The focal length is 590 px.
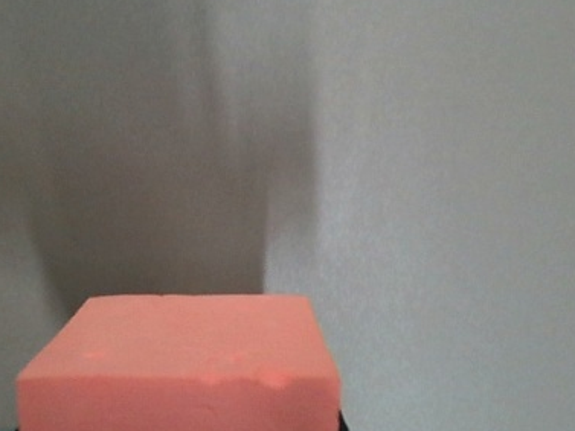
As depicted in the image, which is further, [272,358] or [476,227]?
[476,227]

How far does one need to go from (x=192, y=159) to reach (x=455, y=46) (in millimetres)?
92

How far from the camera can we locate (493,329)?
0.729ft

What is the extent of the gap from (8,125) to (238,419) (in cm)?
12.4

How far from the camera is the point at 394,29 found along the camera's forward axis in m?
0.191

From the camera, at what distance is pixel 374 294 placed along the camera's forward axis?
8.36 inches

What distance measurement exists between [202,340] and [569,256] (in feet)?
0.484

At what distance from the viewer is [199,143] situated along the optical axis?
0.190m

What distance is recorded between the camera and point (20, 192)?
0.608 ft

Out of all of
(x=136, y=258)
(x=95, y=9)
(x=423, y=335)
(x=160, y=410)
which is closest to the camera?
(x=160, y=410)

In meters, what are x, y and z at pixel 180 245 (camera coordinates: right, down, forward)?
(-0.036, 0.010, 0.198)

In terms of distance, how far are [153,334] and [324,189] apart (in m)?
0.086

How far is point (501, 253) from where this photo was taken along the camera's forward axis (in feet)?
0.706

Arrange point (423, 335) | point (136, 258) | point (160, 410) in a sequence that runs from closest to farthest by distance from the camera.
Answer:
point (160, 410) < point (136, 258) < point (423, 335)

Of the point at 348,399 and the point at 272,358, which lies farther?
the point at 348,399

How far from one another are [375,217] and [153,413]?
4.56 inches

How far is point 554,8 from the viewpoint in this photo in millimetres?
197

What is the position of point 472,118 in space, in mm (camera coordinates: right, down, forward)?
(61, -33, 202)

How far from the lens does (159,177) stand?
191mm

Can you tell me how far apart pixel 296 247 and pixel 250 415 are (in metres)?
0.096

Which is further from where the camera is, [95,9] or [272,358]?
[95,9]

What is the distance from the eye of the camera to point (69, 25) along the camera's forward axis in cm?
17.6

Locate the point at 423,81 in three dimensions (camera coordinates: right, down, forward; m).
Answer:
(0.044, -0.044, 0.196)
